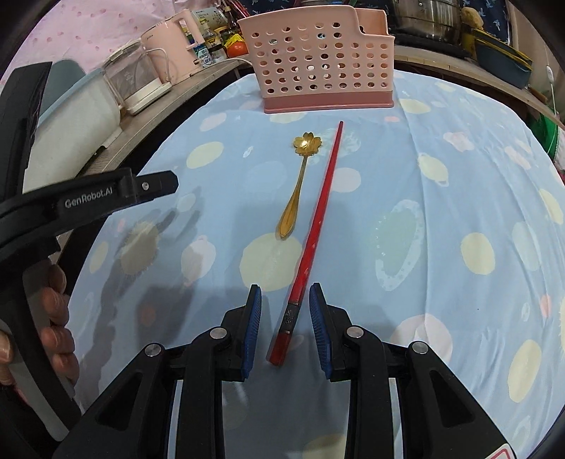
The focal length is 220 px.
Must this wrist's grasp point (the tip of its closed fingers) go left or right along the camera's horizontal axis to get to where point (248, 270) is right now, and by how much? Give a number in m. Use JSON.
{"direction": "left", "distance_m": 0.026}

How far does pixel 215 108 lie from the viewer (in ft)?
1.061

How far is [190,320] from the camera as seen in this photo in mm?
139

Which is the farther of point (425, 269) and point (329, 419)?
point (425, 269)

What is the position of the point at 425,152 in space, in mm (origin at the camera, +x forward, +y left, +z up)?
(171, -139, 84)

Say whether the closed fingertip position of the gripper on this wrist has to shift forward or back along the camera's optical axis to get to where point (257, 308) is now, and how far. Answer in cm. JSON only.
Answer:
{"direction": "back", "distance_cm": 2.2}

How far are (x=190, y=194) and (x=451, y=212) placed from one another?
242 millimetres

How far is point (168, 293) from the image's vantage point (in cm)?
15.4

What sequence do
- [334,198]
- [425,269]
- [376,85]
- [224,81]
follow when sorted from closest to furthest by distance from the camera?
[425,269] < [334,198] < [376,85] < [224,81]

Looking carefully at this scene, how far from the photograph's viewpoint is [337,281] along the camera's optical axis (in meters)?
0.131

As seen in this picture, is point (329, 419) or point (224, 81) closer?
point (329, 419)

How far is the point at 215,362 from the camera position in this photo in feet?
0.213

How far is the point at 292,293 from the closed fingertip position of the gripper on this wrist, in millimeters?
5

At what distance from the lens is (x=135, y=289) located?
164mm

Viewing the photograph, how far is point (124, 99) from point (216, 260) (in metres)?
0.653

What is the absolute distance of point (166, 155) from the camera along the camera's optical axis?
0.909 ft

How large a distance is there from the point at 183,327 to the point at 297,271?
91 mm

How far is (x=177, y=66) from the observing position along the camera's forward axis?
45.5 cm

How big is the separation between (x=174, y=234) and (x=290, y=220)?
110 millimetres

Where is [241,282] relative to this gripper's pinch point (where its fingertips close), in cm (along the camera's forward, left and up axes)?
(1.7, 3.0, 0.5)

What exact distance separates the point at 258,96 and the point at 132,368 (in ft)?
1.256

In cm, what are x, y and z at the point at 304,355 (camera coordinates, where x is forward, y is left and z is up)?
(11.2, -1.2, -6.8)

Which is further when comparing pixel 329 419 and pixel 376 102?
pixel 376 102

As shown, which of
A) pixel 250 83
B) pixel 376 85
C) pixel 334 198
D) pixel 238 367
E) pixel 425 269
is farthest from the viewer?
pixel 250 83

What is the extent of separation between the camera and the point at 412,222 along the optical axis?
0.455 feet

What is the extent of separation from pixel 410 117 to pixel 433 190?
0.427 feet

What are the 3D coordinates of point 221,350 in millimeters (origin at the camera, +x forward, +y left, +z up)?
(72, 24, -43)
